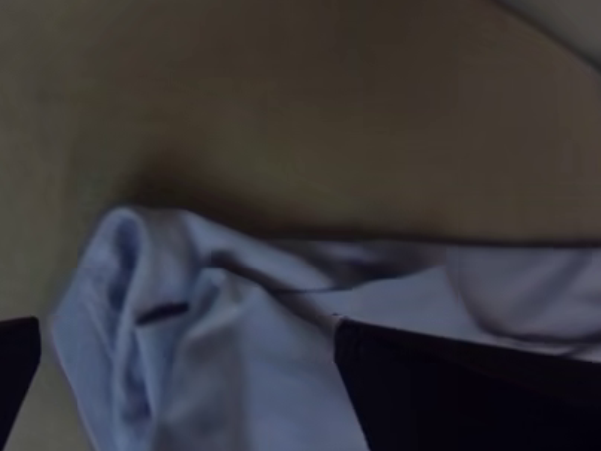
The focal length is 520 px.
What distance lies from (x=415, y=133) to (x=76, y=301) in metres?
0.212

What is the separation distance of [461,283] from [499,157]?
103 mm

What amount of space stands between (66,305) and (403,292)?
0.155m

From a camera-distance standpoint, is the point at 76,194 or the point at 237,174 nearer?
the point at 76,194

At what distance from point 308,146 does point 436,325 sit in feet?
0.373

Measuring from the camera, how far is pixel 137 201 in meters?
0.206

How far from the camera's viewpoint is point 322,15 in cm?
27.1

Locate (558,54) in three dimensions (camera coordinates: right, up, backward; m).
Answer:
(0.258, 0.156, -0.434)

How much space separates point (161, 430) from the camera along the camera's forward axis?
0.594ft

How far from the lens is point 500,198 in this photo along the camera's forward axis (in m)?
0.345

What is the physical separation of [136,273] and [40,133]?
0.070 metres

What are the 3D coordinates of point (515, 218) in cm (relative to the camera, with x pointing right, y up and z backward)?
(15.8, 0.4, -35.3)

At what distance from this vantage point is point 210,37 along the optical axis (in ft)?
0.759

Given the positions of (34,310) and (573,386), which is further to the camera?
(34,310)

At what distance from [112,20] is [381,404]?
195 millimetres

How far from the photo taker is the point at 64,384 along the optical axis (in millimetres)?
183

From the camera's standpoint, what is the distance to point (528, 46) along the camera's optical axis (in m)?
0.400

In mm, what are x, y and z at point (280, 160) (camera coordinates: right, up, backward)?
(-9, 31, -246)

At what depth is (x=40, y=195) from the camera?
0.183 meters

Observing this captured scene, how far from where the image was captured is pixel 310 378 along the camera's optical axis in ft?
0.719

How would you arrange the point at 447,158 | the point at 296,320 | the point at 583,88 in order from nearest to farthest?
the point at 296,320 < the point at 447,158 < the point at 583,88

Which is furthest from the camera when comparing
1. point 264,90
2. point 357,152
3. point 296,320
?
point 357,152

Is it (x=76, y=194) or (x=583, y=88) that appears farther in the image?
(x=583, y=88)
